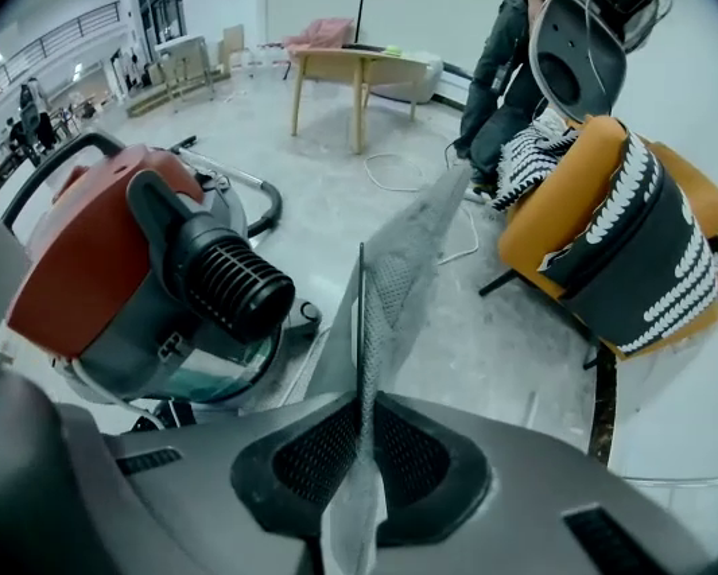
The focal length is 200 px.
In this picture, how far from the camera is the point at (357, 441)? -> Approximately 3.7 inches.
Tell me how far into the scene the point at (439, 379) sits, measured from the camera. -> It's roughly 17.8 inches from the lens.
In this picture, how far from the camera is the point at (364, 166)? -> Roughly 33.6 inches from the viewpoint.
